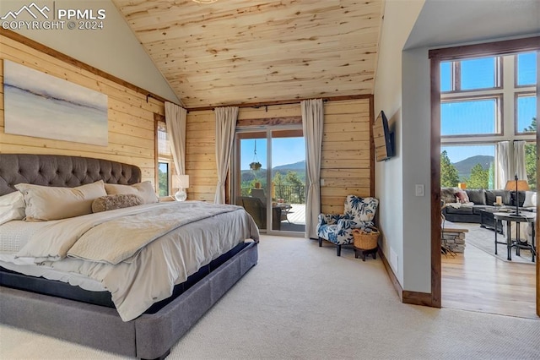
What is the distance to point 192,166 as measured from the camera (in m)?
5.62

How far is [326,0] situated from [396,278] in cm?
357

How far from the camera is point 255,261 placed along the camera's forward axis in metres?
3.34

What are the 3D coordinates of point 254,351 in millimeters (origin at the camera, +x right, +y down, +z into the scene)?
(-108, 1186, 1726)

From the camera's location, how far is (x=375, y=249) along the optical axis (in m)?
3.71

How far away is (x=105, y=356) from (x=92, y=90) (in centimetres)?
337

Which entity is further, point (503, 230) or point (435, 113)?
point (503, 230)

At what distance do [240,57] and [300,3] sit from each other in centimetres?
135

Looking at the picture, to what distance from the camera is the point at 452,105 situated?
24.4ft

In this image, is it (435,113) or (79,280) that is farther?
(435,113)

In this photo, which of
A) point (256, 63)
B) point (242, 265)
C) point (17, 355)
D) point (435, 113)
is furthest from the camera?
point (256, 63)

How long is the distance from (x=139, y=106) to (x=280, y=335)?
427 cm

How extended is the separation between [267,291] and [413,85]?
8.19 ft

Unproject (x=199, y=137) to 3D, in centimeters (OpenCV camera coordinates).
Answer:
(-158, -95, 556)

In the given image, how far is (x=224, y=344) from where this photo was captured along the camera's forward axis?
5.89 ft

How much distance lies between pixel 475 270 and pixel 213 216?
11.0ft

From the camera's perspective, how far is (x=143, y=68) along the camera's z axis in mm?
4453

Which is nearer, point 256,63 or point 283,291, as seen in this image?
point 283,291

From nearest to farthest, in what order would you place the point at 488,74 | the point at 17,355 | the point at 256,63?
the point at 17,355 < the point at 256,63 < the point at 488,74

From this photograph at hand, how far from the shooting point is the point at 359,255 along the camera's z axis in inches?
147

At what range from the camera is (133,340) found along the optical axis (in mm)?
1582

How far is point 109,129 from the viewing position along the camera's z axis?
12.5 ft

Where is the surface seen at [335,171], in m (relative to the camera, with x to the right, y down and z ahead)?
(1.26, -0.17, 4.80)
